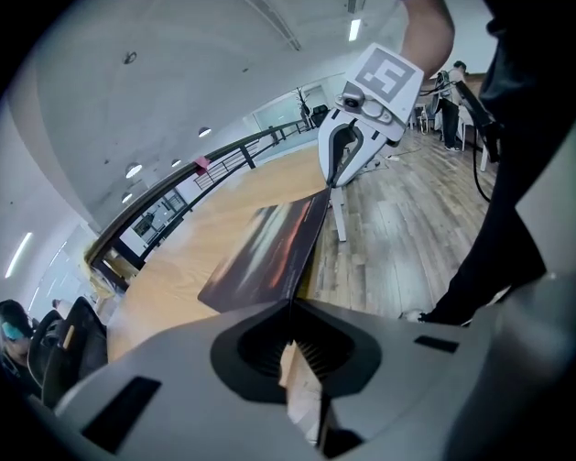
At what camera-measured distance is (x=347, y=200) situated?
154.2 centimetres

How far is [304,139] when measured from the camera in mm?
1305

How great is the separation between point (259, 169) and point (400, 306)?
3.913 feet

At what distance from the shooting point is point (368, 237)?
1.068 metres

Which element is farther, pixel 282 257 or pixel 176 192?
pixel 176 192

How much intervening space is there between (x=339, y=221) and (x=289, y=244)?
962 millimetres

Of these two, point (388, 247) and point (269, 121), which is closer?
point (388, 247)

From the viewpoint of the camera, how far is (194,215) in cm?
63.9

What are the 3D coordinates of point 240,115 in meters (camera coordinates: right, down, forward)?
(-1.805, -4.383, 4.188)

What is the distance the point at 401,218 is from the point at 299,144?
1.164 meters

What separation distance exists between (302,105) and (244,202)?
354.4cm

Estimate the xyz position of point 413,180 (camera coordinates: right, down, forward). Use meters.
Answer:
(1.504, -0.607, 1.265)

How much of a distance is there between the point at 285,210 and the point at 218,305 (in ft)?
0.683

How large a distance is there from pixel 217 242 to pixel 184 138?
6210 mm

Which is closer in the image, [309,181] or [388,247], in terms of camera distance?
[309,181]

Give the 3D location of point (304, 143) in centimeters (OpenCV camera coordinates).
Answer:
(15.3, -81.3, 115.9)

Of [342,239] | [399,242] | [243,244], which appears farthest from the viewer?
[342,239]

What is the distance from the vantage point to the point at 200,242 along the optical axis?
35.1 centimetres

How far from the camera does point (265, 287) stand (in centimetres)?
15.9

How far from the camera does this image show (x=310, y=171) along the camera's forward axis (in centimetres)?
40.2

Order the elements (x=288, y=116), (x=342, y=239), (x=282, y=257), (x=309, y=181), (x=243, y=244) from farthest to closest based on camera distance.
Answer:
1. (x=288, y=116)
2. (x=342, y=239)
3. (x=309, y=181)
4. (x=243, y=244)
5. (x=282, y=257)

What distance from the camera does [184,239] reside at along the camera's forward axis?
0.438 metres

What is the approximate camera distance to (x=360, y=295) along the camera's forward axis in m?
0.788
